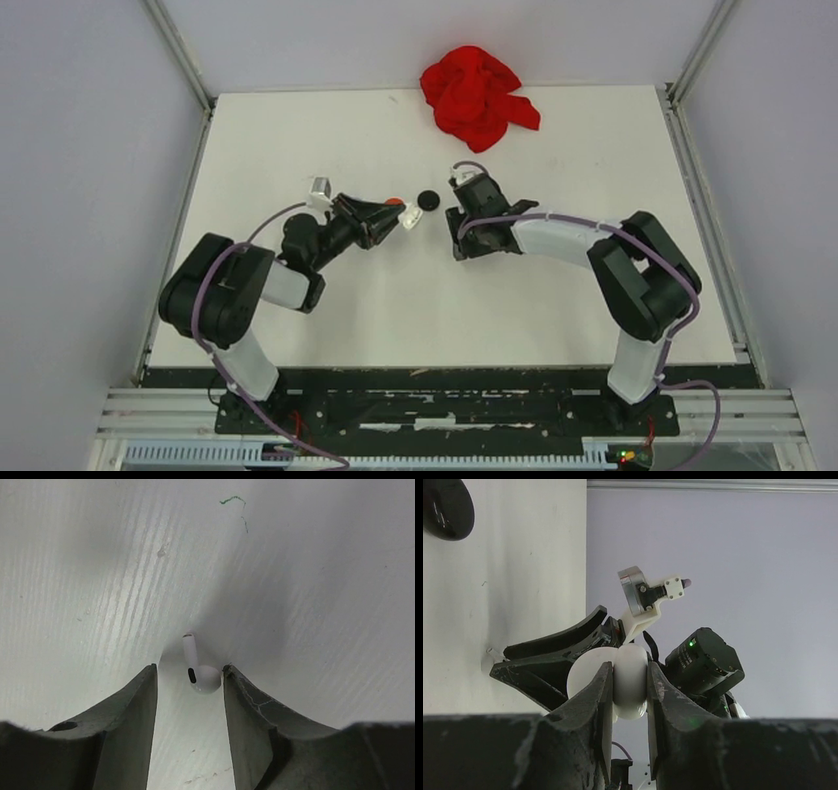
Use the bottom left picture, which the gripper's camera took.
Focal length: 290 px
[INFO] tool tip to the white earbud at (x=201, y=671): 6 millimeters
